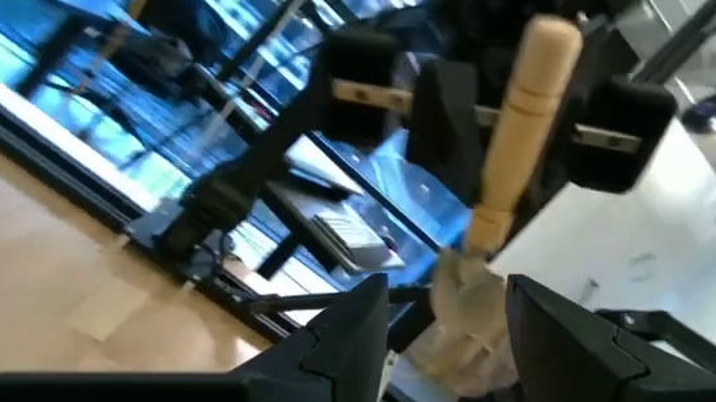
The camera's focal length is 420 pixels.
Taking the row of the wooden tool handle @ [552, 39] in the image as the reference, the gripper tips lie below it.
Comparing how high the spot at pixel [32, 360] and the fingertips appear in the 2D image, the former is lower.
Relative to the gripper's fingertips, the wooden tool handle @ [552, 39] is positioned 36 millimetres to the right, 63 millimetres up and 48 millimetres forward.
